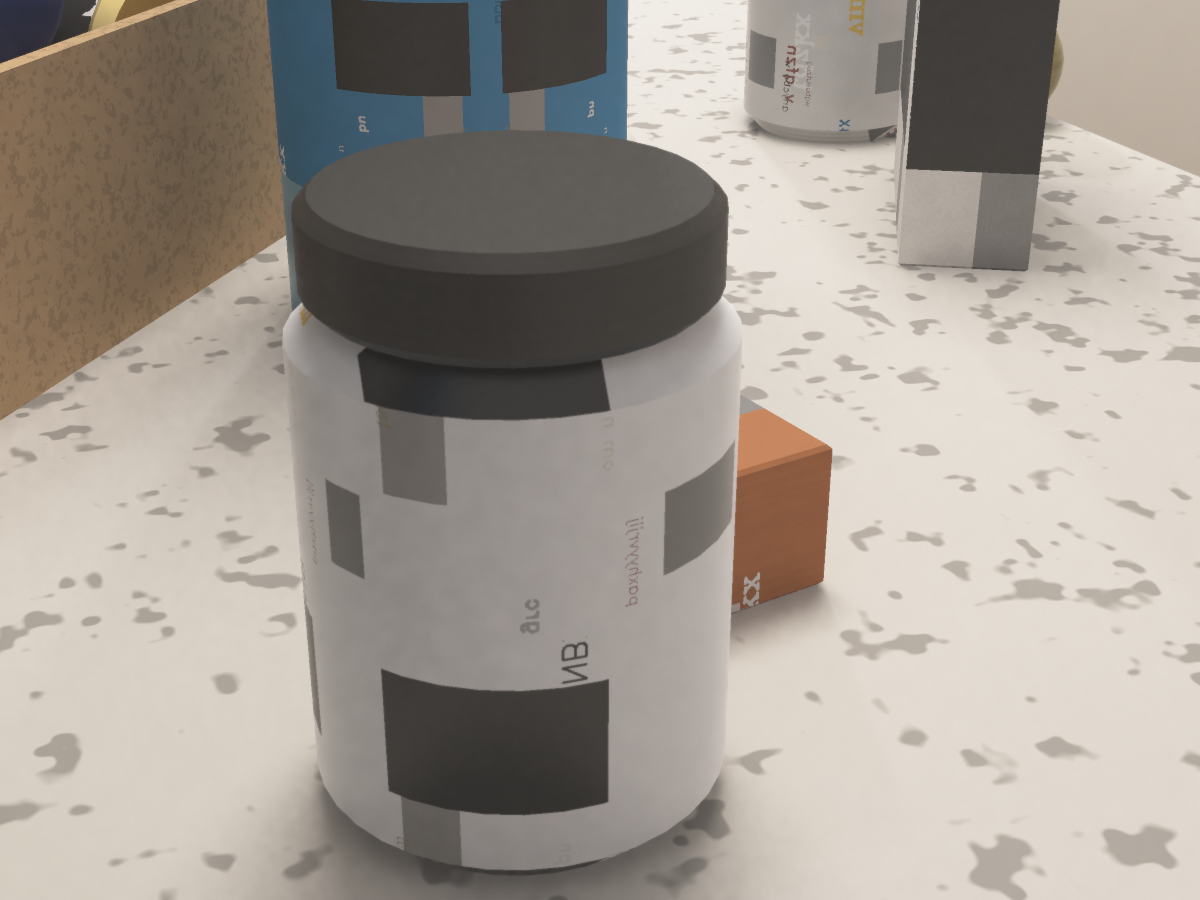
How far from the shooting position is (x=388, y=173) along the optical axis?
235 millimetres

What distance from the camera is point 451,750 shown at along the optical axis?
23.3 cm

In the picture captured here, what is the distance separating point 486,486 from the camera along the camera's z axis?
0.214 meters

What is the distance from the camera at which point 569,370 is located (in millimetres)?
213

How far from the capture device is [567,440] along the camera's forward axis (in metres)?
0.212

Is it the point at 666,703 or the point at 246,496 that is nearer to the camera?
the point at 666,703

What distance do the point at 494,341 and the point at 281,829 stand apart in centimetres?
9.3

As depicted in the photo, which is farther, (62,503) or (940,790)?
(62,503)

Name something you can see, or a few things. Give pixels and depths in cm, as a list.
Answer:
- jar (515, 491): 21.4 cm

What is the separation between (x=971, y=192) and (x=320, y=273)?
292 millimetres

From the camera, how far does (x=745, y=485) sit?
30.2 cm

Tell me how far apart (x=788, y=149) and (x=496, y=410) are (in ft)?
1.302

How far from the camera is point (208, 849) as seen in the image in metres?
0.254

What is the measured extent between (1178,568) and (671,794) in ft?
0.438

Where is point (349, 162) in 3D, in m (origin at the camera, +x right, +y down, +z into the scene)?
(-0.035, -0.040, 0.239)

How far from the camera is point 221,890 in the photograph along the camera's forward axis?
0.246 metres

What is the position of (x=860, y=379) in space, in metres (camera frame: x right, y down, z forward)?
(0.062, -0.017, 0.411)

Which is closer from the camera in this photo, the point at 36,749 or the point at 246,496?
the point at 36,749
